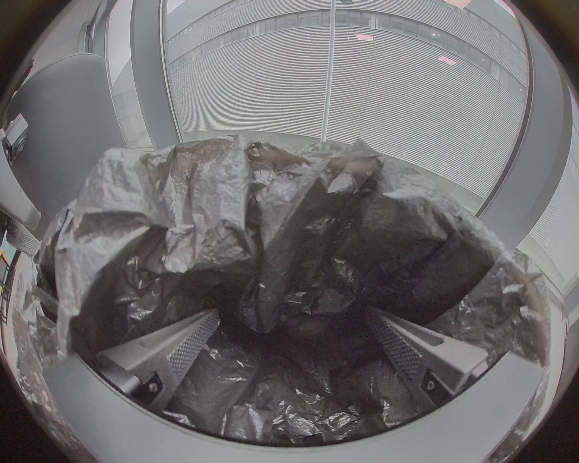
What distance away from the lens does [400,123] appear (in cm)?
30.8

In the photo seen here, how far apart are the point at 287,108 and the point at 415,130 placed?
15.06 inches

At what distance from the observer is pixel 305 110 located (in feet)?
1.321

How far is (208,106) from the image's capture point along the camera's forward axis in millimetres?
517

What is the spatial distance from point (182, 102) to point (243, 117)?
0.414 metres

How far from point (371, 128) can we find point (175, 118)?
0.954m

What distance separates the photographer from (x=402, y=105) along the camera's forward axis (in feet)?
0.896

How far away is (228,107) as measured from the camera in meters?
0.490

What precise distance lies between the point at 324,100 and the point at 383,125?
17.9cm

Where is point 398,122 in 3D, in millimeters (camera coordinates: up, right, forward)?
(291, 290, 310)

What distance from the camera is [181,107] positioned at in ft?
1.853

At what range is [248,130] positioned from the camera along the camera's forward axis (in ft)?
1.758

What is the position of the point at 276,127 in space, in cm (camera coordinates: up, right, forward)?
(36.2, -4.4, 48.5)

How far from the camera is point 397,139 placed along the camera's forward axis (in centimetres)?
34.1

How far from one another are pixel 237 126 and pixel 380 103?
51.5 cm

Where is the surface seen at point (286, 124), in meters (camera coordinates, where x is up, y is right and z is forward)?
(0.359, -0.009, 0.461)

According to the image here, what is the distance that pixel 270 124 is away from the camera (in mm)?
482
